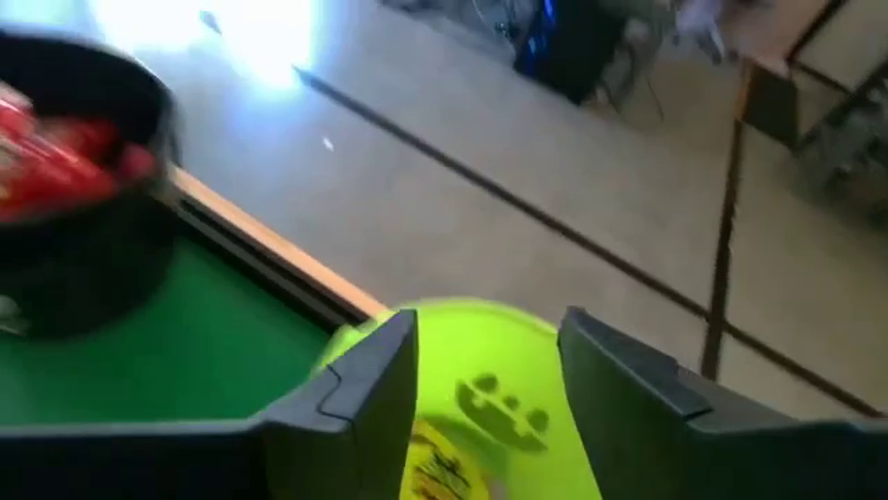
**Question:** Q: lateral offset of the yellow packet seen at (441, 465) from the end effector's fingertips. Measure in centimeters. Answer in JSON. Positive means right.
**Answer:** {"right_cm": -1.6}

